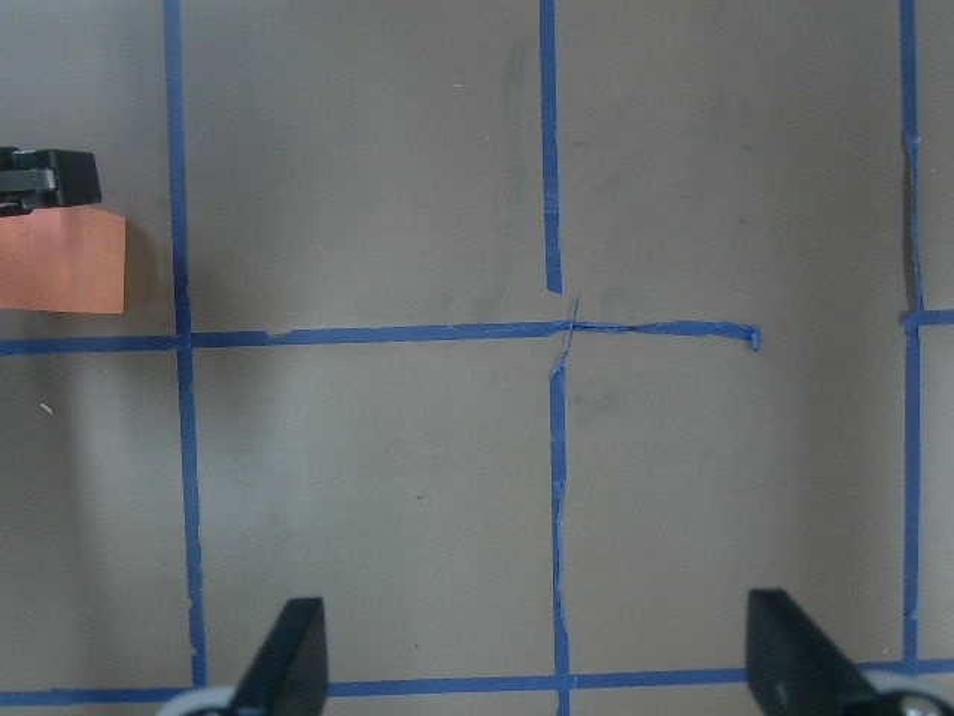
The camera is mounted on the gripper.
How far in the gripper's pointing direction does the orange block lie beyond the fingertips in cm? Roughly is fine. Don't guess: give 'absent' if it isn't shown. Answer: 24 cm
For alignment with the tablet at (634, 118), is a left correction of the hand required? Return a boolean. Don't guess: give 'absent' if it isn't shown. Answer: absent
